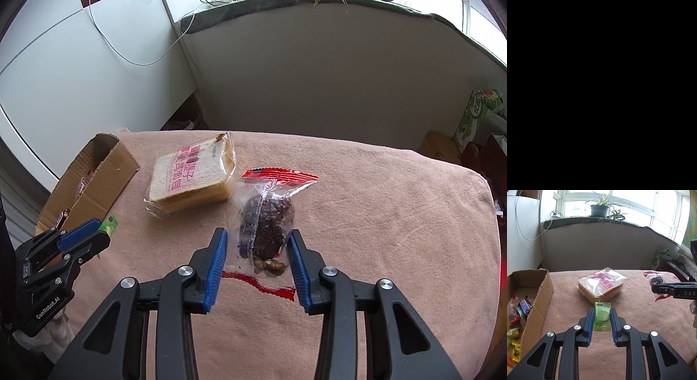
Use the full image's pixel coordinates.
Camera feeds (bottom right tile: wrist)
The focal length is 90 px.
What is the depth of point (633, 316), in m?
0.200
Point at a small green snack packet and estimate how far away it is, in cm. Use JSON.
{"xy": [601, 316], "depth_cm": 11.4}
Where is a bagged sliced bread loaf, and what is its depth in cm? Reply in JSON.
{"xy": [602, 285], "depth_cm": 21.0}
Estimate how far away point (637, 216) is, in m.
1.132
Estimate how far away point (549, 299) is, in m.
0.190
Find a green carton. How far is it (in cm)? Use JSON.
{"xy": [659, 258], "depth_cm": 78.6}
